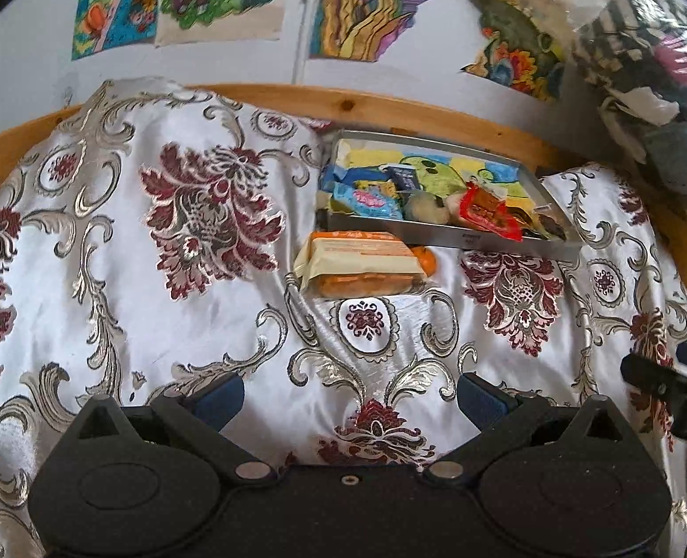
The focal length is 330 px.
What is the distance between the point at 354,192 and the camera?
37.2 centimetres

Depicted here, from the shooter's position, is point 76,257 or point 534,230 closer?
point 76,257

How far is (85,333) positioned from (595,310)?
551 mm

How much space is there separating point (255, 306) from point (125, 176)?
0.18 meters

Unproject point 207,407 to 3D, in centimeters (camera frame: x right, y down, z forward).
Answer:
(-4.8, 4.4, 10.1)

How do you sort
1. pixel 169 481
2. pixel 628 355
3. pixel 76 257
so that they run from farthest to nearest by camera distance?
pixel 628 355 → pixel 76 257 → pixel 169 481

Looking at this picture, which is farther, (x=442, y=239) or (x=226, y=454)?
(x=442, y=239)

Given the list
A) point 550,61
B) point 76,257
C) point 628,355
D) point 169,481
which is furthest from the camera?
point 550,61

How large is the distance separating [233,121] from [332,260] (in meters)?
0.23

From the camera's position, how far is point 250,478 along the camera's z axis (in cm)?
5.4

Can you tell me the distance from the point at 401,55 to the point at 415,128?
0.16 m

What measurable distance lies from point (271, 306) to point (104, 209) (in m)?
0.18

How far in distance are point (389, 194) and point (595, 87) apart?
435 millimetres

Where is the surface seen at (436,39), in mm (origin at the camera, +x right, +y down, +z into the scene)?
(171, -456, 485)

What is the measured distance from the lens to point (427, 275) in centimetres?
35.0

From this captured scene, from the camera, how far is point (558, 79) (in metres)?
0.50

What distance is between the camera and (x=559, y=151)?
538 mm

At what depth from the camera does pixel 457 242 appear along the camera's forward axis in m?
0.37

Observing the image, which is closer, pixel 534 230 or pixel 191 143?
pixel 191 143

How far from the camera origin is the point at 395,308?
0.31 m

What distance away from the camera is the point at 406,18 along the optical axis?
1.513ft

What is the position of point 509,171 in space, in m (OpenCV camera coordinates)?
(0.308, -0.206, 0.541)

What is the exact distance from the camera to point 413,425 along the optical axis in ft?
0.80
